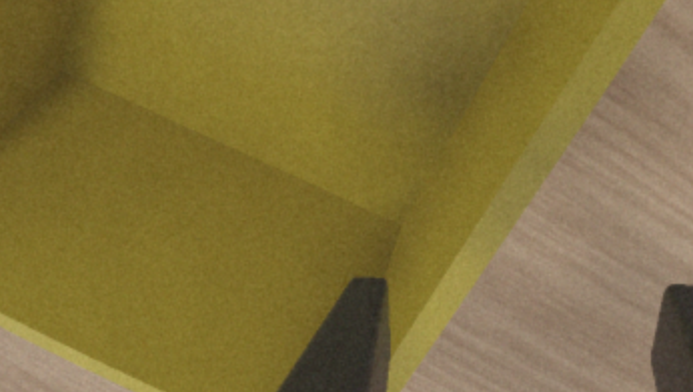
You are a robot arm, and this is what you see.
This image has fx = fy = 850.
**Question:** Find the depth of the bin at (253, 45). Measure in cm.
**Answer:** Approx. 22 cm.

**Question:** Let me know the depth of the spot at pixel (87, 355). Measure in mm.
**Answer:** Approx. 175 mm.

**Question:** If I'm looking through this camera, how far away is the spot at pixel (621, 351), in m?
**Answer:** Approx. 0.25 m.

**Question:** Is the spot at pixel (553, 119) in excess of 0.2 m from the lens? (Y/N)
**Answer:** N.

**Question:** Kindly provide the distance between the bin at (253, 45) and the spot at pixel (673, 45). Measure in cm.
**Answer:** Approx. 11 cm.

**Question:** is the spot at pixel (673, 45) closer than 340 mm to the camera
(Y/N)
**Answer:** Y.

